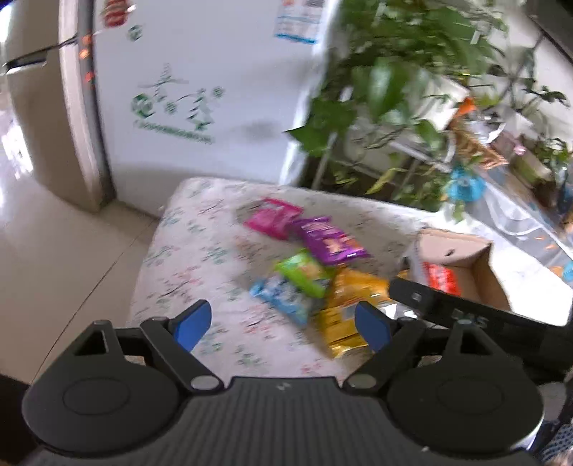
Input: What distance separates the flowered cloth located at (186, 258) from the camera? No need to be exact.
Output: 36 cm
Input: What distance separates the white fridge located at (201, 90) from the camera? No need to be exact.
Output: 41 cm
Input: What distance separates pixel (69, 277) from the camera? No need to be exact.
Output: 56 cm
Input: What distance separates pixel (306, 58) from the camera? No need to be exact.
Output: 33 cm
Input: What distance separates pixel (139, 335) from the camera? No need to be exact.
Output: 8 cm
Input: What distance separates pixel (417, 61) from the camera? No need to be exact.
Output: 29 cm
